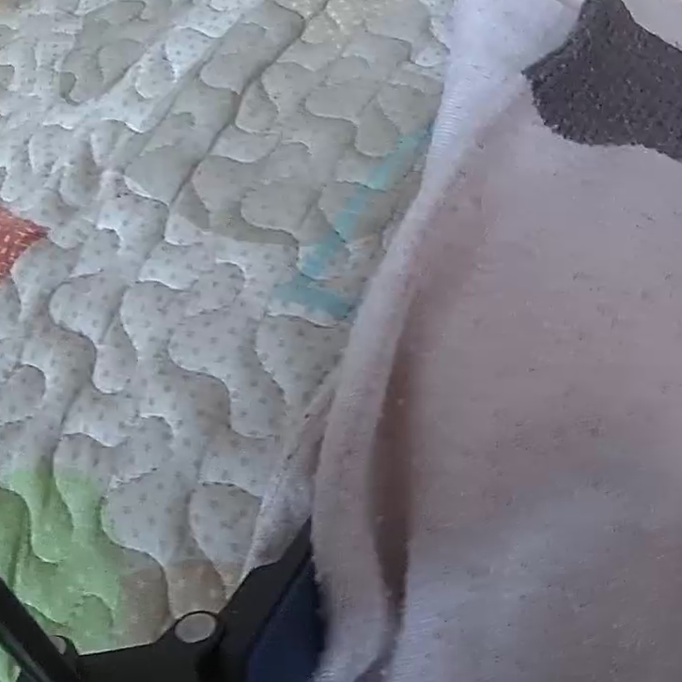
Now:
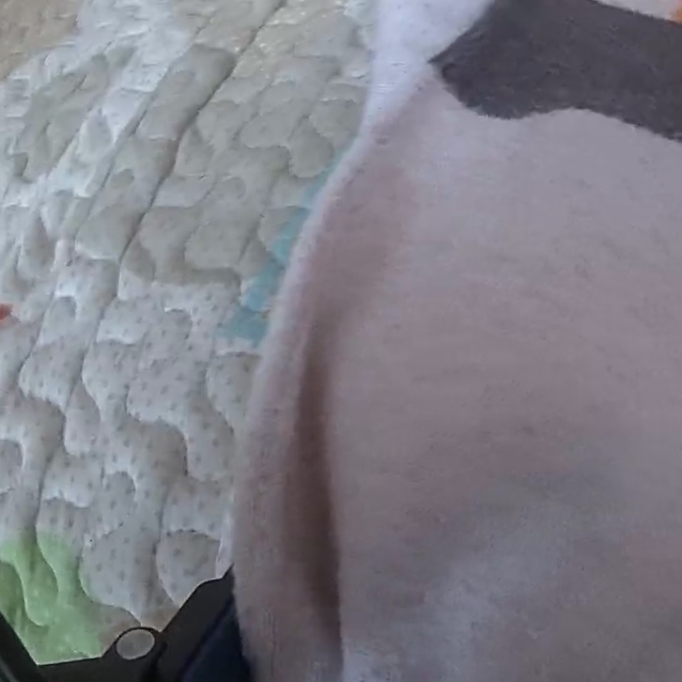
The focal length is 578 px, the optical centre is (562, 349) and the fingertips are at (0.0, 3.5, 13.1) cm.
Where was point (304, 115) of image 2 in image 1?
[373, 94]
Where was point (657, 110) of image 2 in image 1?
out of view
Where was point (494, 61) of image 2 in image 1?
[576, 85]
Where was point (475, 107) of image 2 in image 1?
[552, 126]
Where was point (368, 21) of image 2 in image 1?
[443, 13]
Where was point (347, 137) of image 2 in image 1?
[417, 126]
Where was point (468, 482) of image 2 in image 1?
[529, 467]
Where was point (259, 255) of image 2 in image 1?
[320, 225]
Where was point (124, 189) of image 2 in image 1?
[183, 131]
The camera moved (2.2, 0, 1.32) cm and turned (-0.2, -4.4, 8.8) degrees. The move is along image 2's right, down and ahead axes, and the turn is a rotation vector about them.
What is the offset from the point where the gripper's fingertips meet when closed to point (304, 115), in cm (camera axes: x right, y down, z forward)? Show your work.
In image 1: (373, 94)
Lens distortion: too large to triangulate
Depth ≈ 16.2 cm
Right of the camera ≈ -8.3 cm
Down from the camera ≈ -7.6 cm
Offset = (right, down, depth) − fingertips = (-8.3, -7.6, 16.2) − (0.0, 3.5, 13.1) = (-8.3, -11.1, 3.1) cm
Between the fingers? no
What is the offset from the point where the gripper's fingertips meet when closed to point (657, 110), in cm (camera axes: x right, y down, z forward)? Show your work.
In image 1: out of view, so can't triangulate
Depth ≈ 14.3 cm
Right of the camera ≈ 2.5 cm
Down from the camera ≈ -6.4 cm
Offset = (right, down, depth) − fingertips = (2.5, -6.4, 14.3) − (0.0, 3.5, 13.1) = (2.5, -9.9, 1.2) cm
Between the fingers? no
